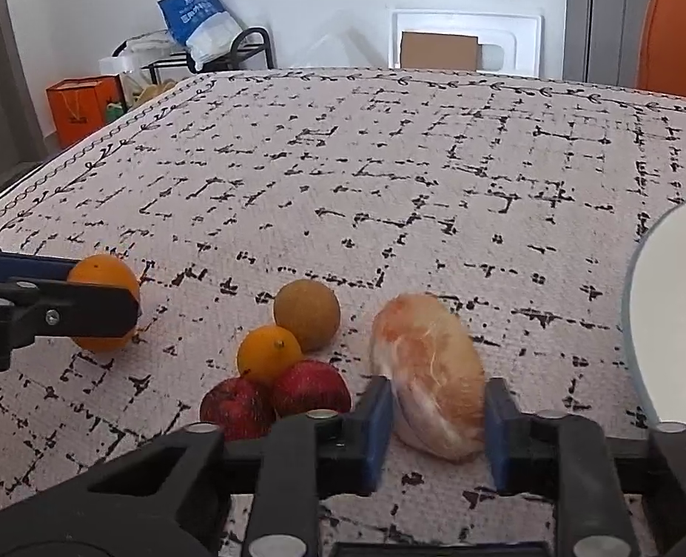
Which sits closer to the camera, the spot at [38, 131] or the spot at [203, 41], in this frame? spot at [203, 41]
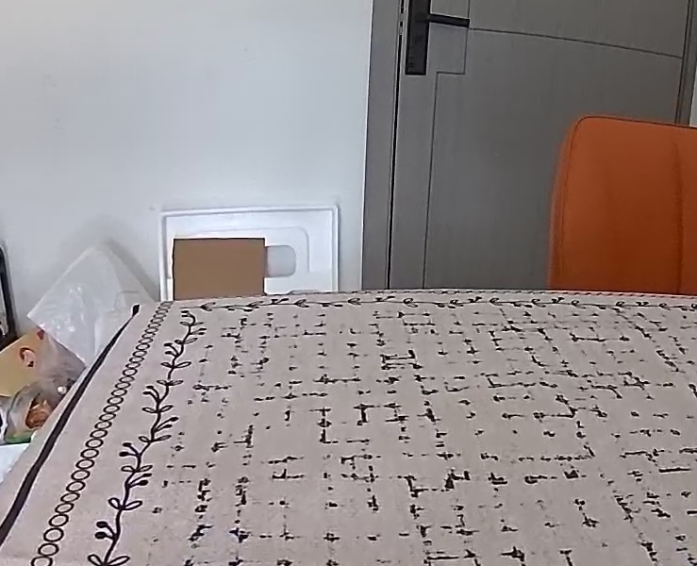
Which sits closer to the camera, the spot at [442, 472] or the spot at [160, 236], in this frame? spot at [442, 472]
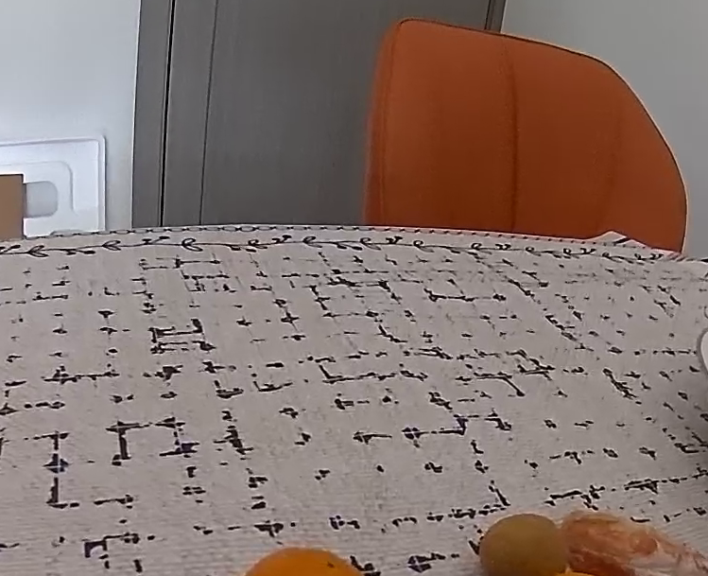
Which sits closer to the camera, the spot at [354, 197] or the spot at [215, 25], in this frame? spot at [215, 25]
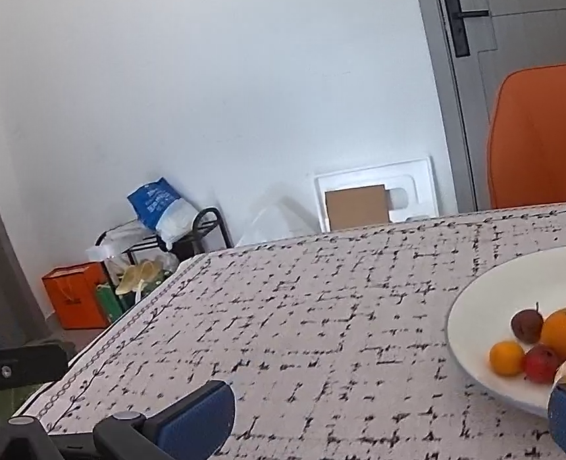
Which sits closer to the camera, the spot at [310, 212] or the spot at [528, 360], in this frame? spot at [528, 360]
